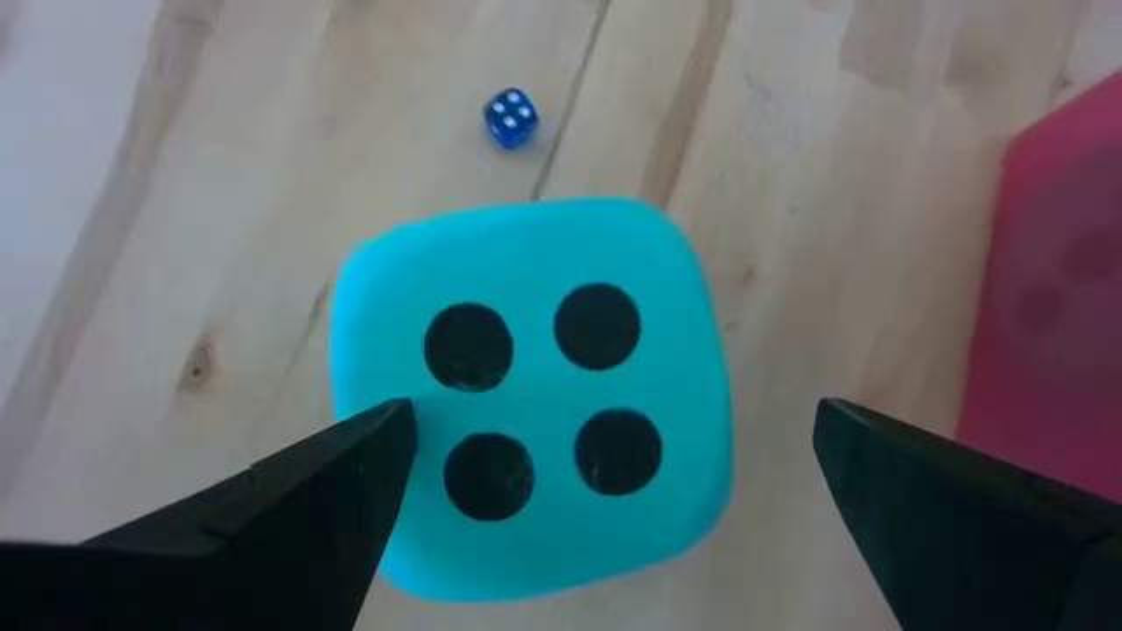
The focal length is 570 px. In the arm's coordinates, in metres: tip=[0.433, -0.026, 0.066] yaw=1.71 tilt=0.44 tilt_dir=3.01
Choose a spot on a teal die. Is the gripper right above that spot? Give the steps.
Teal die: pixel (523, 318)
Spot straight below the gripper: (610, 416)
Offset right in the picture ≈ -0.018 m
Offset up in the picture ≈ 0.020 m
Picture right, in the arm's axes = (cos(yaw), sin(yaw)) = (cos(1.71), sin(1.71)) = (-0.139, 0.990)
Picture up, in the arm's axes = (-sin(yaw), cos(yaw)) = (-0.990, -0.139)
Move = offset right * picture right + offset up * picture up = -0.018 * (-0.139, 0.990) + 0.020 * (-0.990, -0.139) = (-0.017, -0.021) m
New position = tip + move = (0.433, -0.026) + (-0.017, -0.021) = (0.416, -0.047) m
Length of the move = sqrt((-0.017)^2 + (-0.021)^2) = 0.027 m
Lined up (within 0.02 m)? 0.027 >= 0.02, so no
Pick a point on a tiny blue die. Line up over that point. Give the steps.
Tiny blue die: pixel (509, 111)
Spot straight below the gripper: (610, 416)
Offset right in the picture ≈ -0.020 m
Offset up in the picture ≈ 0.092 m
Picture right, in the arm's axes = (cos(yaw), sin(yaw)) = (cos(1.71), sin(1.71)) = (-0.139, 0.990)
Picture up, in the arm's axes = (-sin(yaw), cos(yaw)) = (-0.990, -0.139)
Move = offset right * picture right + offset up * picture up = -0.020 * (-0.139, 0.990) + 0.092 * (-0.990, -0.139) = (-0.088, -0.033) m
New position = tip + move = (0.433, -0.026) + (-0.088, -0.033) = (0.345, -0.059) m
Length of the move = sqrt((-0.088)^2 + (-0.033)^2) = 0.094 m
Lined up already (within 0.02 m)? 0.094 >= 0.02, so no
